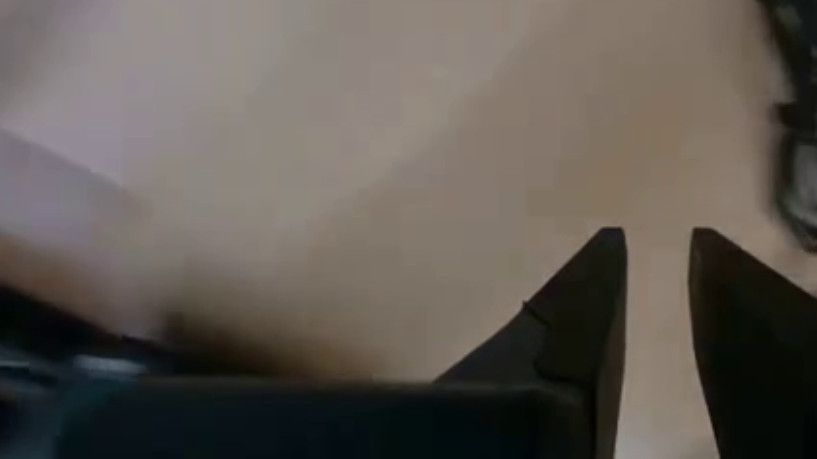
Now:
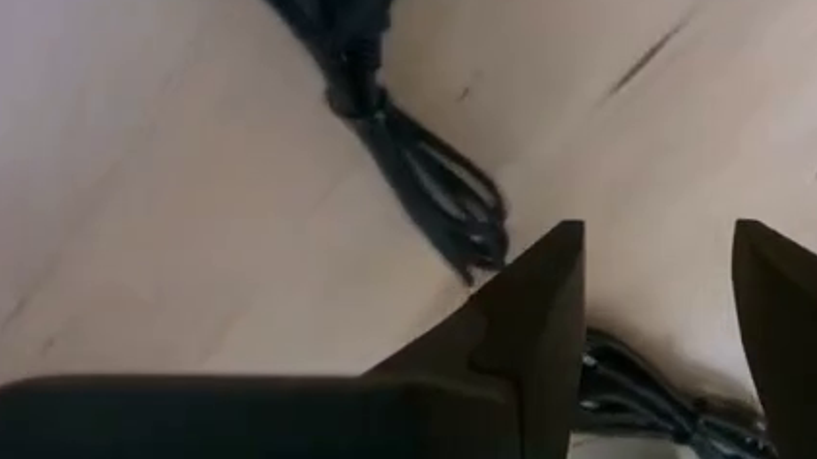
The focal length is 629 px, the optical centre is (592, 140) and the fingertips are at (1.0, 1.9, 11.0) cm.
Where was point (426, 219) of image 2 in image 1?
[771, 211]
